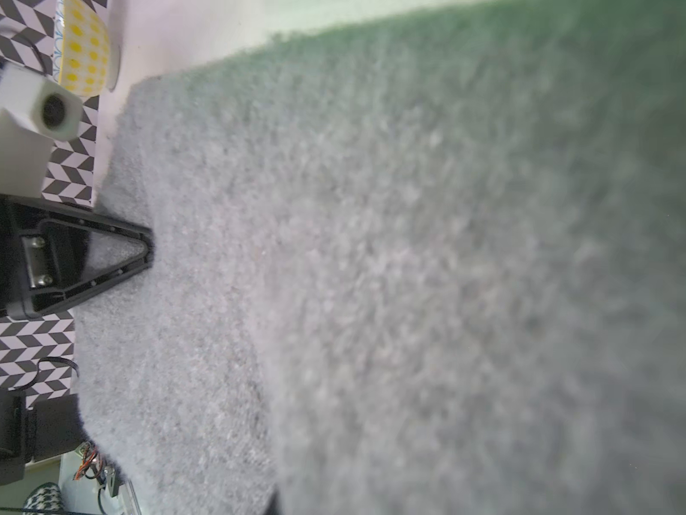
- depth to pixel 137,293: 17.3 cm
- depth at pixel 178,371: 14.0 cm
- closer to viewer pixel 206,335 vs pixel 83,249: Pixel 206,335
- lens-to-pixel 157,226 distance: 16.4 cm
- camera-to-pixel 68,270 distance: 16.2 cm
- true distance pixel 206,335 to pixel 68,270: 11.0 cm
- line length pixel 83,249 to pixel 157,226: 5.1 cm
